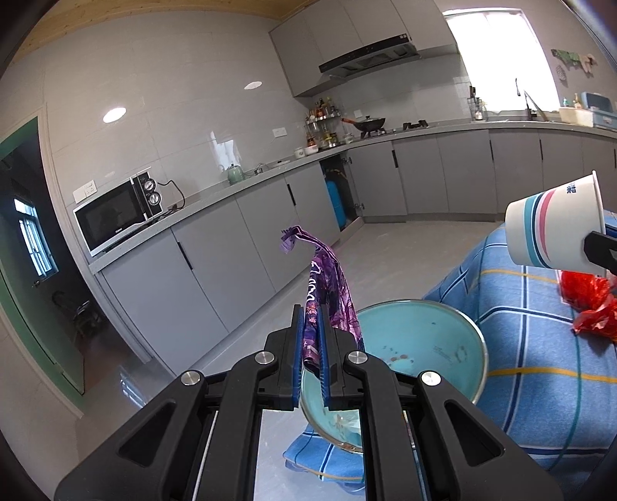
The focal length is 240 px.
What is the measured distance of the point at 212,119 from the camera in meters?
1.588

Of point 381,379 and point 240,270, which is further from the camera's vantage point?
point 240,270

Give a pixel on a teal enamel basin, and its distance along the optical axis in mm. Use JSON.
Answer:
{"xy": [424, 347], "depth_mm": 324}

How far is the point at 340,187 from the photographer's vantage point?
2162mm

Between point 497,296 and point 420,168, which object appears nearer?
point 497,296

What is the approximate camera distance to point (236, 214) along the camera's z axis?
4.006 ft

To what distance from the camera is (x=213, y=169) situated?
1663mm

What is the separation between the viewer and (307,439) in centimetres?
38.1

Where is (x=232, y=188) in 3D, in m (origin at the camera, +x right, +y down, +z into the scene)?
(-0.404, -0.342, 1.175)

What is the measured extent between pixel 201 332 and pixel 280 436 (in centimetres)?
66.7

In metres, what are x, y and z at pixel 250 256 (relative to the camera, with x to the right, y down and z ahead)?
(-0.332, 0.018, 1.313)

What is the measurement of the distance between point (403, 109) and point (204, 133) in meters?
1.872

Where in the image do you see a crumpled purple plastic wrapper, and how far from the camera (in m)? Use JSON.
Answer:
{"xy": [328, 293], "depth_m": 0.150}

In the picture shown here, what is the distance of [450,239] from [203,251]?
5.325 feet

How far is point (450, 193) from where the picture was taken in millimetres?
1621

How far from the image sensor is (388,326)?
338mm

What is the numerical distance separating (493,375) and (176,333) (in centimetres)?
120.6

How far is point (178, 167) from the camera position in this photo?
1.444 m

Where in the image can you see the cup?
(555,227)

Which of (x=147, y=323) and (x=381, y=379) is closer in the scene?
(x=381, y=379)
